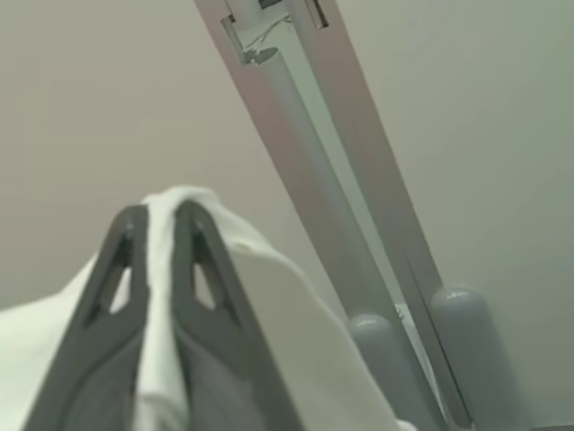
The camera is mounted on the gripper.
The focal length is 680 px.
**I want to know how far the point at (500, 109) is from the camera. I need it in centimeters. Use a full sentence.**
From the viewpoint of this photo, the point at (500, 109) is 48.4 cm away.

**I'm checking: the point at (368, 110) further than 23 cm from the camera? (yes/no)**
Yes.

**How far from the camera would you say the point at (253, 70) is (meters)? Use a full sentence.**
The depth of the point at (253, 70) is 0.471 m.

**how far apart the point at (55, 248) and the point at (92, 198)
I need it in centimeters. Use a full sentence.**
A string stretched from the point at (55, 248) to the point at (92, 198) would measure 6.2 cm.

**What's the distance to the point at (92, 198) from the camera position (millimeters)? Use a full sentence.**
The point at (92, 198) appears at a camera distance of 516 mm.

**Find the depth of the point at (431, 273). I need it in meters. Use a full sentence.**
In camera coordinates, the point at (431, 273) has a depth of 0.559 m.

